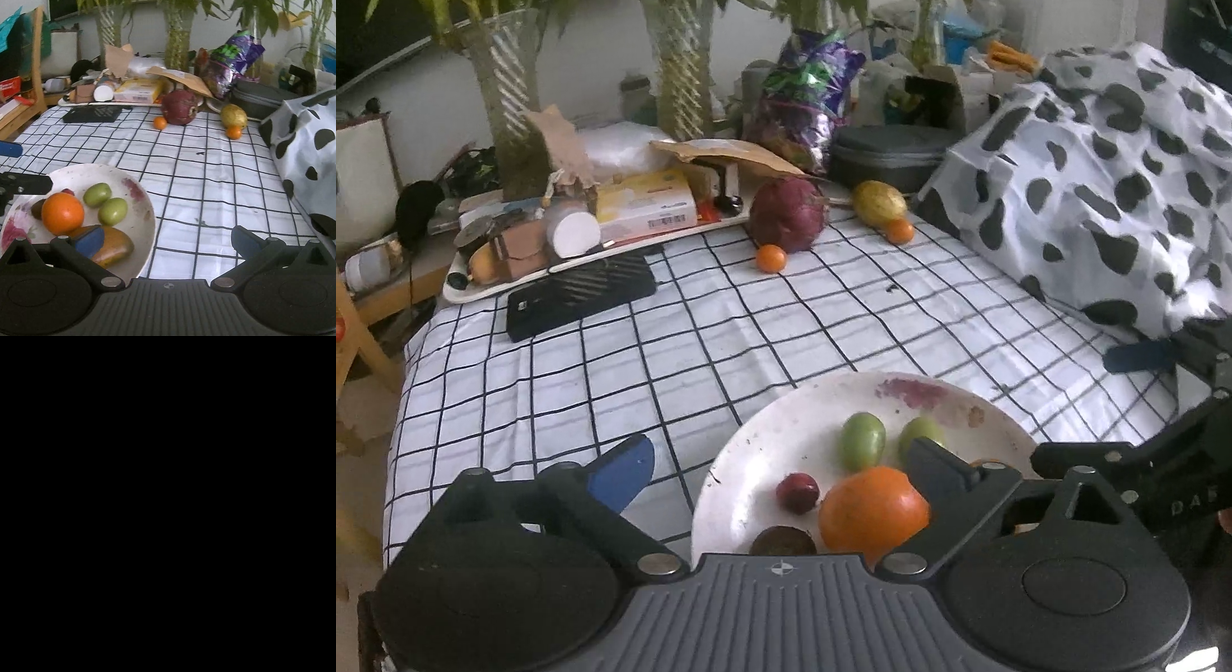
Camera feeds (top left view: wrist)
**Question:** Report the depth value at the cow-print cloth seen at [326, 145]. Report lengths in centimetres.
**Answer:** 26 centimetres

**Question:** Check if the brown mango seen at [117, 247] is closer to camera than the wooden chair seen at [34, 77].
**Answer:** yes

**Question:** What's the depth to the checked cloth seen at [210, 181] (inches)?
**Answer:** 11 inches

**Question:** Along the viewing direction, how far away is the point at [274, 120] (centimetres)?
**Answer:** 36 centimetres

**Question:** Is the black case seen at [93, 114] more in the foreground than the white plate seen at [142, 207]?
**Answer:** no

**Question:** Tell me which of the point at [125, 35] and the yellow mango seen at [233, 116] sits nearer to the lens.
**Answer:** the yellow mango seen at [233, 116]

